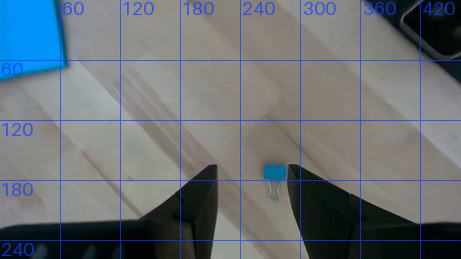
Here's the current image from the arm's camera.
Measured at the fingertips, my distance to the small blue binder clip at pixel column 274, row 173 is 5.6 cm.
